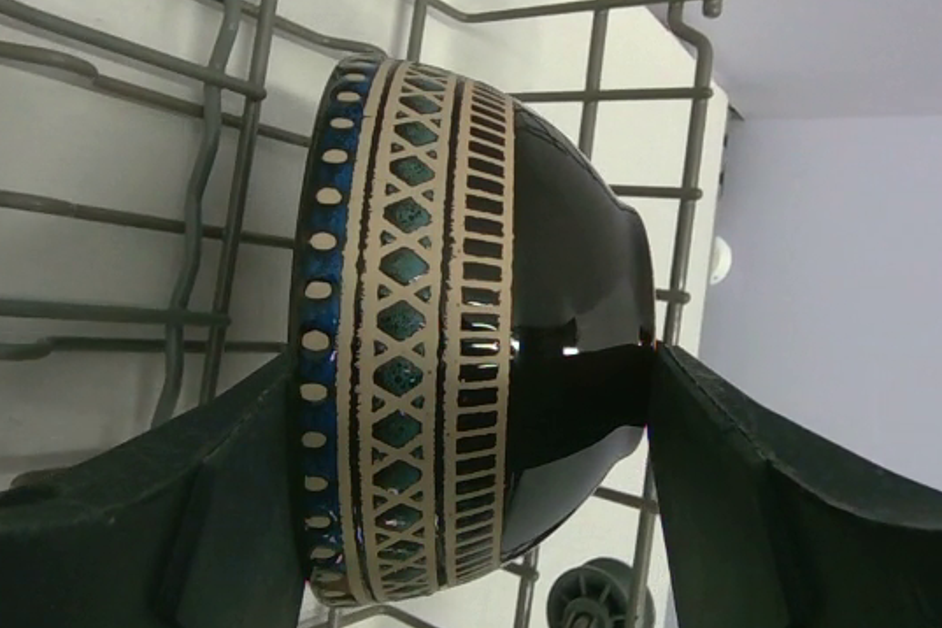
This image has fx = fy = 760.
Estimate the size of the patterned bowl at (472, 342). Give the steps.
Actual size: about 8.3 cm
Edges: (471, 81), (471, 578)
Size in pixels = 578 - 81 = 497 px
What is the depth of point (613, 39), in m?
0.38
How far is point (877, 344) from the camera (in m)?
0.53
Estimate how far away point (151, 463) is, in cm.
7.9
